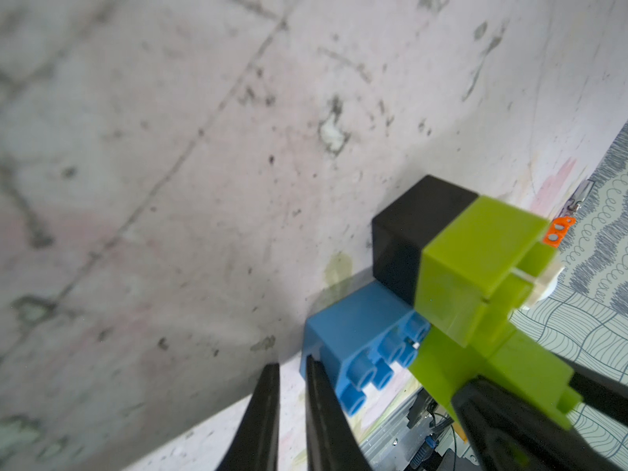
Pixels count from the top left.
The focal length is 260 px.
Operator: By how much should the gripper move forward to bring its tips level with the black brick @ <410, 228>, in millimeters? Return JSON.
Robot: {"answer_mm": 14}
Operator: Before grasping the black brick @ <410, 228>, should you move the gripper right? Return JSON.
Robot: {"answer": true}
